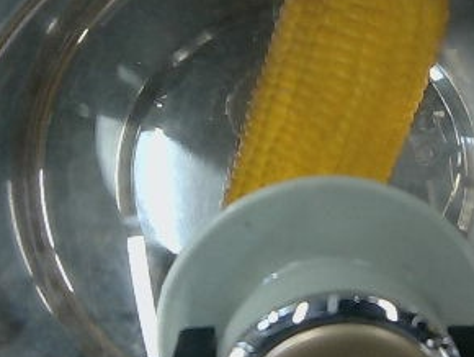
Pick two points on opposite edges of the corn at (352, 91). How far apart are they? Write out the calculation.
True span ≈ 4.9 cm
Opposite edges: (263, 62), (415, 113)
Span in the image = √((415 − 263)² + (113 − 62)²) = 160 px
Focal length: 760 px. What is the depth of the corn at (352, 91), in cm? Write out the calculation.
Distance from the camera = focal length × true span ÷ span in the image = 760 × 4.9 ÷ 160 = 23.3 cm
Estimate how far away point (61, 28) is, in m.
0.218
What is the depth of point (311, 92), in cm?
22.5
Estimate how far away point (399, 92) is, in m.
0.223
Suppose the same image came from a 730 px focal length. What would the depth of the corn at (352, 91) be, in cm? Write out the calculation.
Distance from the camera = focal length × true span ÷ span in the image = 730 × 4.9 ÷ 160 = 22.4 cm
